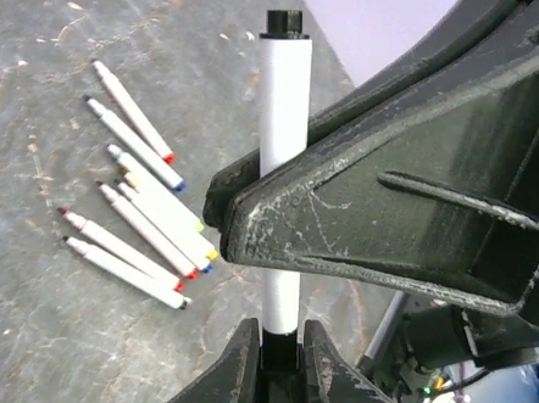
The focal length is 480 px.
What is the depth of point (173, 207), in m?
0.329
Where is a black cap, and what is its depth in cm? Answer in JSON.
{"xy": [284, 22], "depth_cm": 8.6}
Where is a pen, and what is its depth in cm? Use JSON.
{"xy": [107, 117], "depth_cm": 31.6}
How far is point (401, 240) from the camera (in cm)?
11.6
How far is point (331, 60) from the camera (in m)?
0.636
